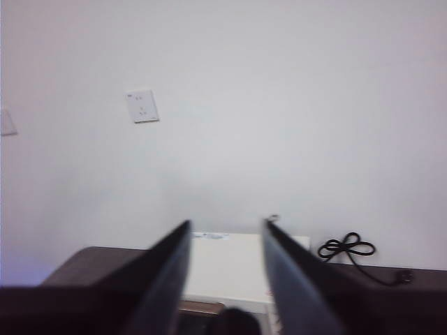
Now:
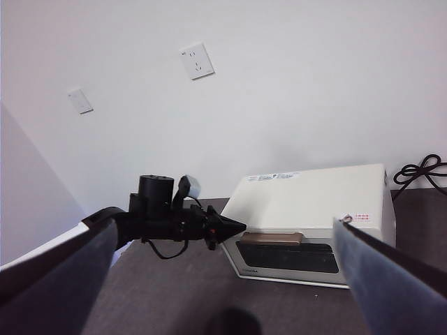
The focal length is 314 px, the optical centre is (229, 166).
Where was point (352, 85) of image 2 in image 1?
[288, 156]
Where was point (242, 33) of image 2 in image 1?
[192, 89]
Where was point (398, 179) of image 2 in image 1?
[321, 253]
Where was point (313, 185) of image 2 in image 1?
[242, 250]
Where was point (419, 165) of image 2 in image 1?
[341, 241]
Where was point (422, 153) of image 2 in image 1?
[345, 231]
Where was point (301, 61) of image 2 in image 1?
[245, 125]
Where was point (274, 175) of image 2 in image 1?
[204, 234]
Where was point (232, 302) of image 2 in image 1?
out of view
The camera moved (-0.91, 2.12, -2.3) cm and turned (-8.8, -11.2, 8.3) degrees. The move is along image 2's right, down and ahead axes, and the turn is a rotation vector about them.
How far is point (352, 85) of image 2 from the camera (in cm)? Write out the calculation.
Match in image 1: (288, 156)
Lens distortion: small
Without the rotation = (288, 156) rotated by (8.8, 11.2, -8.3) degrees = (351, 91)
Parallax in y = 91 - 85 = 6 px, too small to triangulate
Depth by eye ≈ 79.2 cm
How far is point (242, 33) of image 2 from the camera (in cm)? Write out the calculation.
Match in image 1: (192, 89)
Lens distortion: small
Without the rotation = (192, 89) rotated by (8.8, 11.2, -8.3) degrees = (238, 38)
Parallax in y = 38 - 33 = 5 px, too small to triangulate
Depth by eye ≈ 83.1 cm
